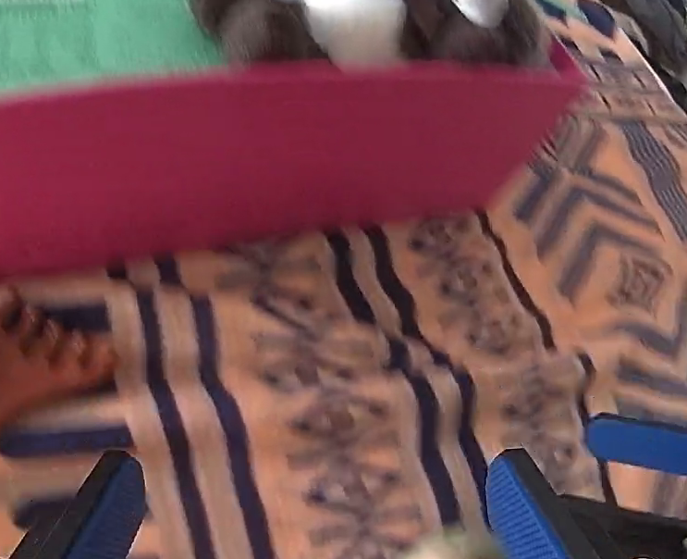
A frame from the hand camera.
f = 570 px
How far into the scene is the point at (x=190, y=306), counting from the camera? About 22.8cm
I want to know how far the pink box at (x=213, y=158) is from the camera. About 20.2cm
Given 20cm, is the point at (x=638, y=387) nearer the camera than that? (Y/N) N
